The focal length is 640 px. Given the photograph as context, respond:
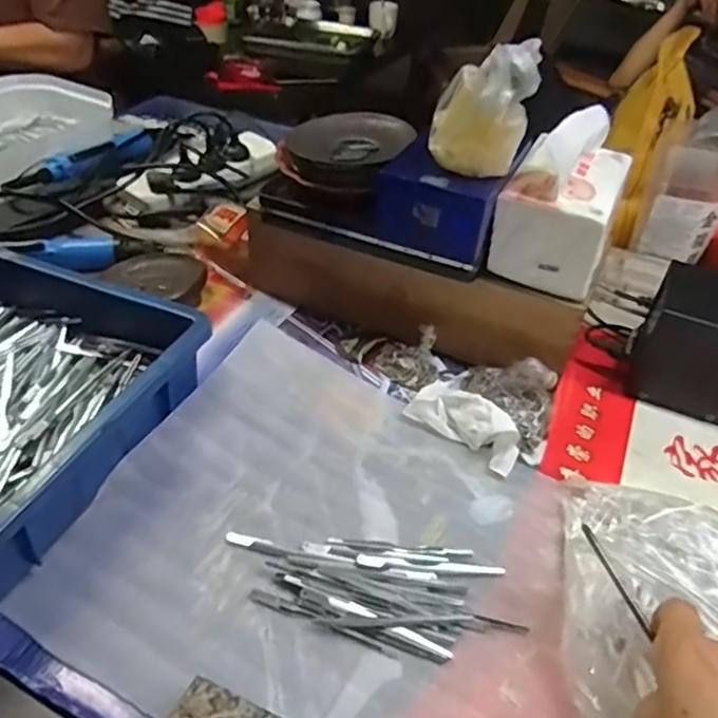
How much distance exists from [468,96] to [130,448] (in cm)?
37.4

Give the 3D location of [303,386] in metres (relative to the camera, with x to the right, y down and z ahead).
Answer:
(-0.050, 0.025, 0.573)

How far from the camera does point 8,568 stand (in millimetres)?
407

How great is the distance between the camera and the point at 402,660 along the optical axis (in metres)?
0.402

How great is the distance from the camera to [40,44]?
1.166 metres

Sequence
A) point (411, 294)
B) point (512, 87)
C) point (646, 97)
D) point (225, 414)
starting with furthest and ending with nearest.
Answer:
point (646, 97)
point (411, 294)
point (225, 414)
point (512, 87)

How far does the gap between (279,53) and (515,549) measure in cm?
171.5

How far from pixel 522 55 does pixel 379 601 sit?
393 millimetres

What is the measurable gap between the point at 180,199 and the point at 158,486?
0.447 metres

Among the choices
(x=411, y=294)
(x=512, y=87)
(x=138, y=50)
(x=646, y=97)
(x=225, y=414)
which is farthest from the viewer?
(x=138, y=50)

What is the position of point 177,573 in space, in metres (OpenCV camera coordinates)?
(-0.125, 0.148, 0.437)

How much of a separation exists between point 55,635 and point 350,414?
0.895ft

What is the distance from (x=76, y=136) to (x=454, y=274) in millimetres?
589

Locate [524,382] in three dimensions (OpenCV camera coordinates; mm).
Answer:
(149, 21, 571)

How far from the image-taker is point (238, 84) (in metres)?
1.541

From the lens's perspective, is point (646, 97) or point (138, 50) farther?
point (138, 50)

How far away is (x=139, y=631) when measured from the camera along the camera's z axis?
40.6 cm

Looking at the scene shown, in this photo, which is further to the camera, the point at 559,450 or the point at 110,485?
the point at 559,450

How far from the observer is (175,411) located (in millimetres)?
524

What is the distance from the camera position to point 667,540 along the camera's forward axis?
0.419 m

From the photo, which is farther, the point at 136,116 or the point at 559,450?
the point at 136,116

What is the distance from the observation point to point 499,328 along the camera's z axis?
1.987 ft

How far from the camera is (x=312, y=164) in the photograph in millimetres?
573
